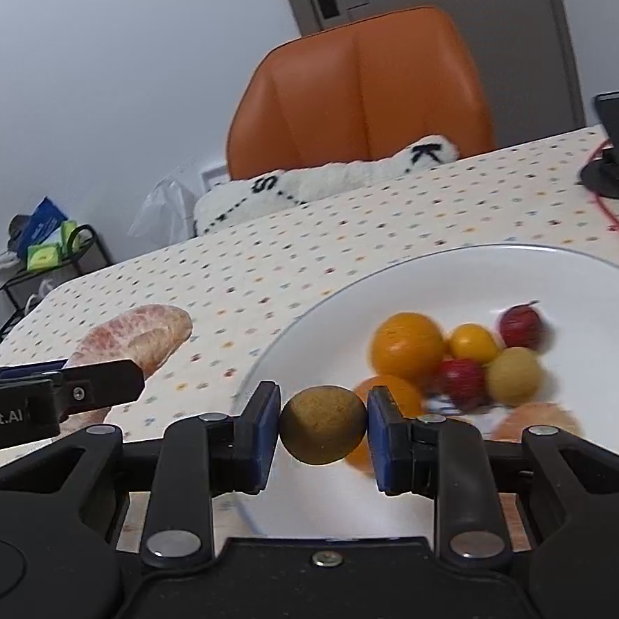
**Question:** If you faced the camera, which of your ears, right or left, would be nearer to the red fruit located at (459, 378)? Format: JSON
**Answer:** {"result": "left"}

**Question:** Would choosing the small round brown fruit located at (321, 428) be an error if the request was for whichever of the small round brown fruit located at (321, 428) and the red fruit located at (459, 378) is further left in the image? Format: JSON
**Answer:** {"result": "no"}

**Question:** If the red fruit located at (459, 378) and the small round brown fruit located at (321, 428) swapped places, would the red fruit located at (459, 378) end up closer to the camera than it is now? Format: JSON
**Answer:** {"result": "yes"}

